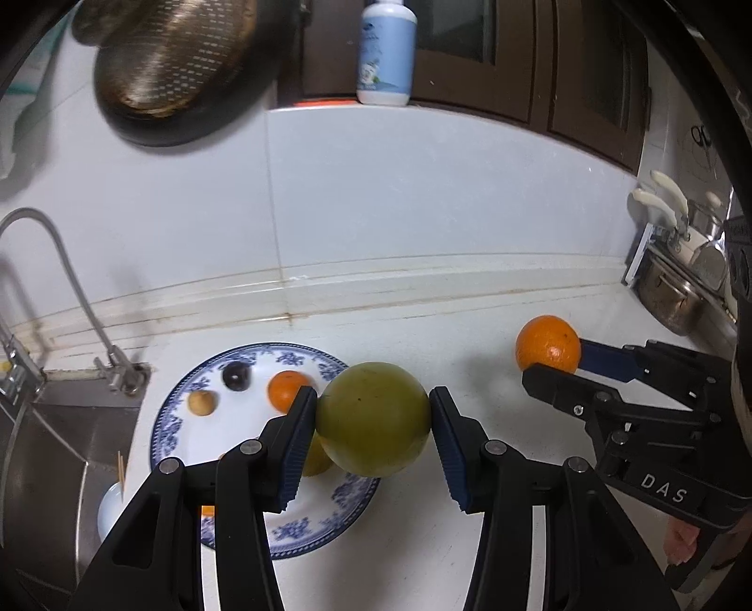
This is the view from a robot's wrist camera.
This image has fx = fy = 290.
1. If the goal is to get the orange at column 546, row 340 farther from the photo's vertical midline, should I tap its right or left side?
Left.
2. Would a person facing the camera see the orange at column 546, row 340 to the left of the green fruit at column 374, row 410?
Yes.
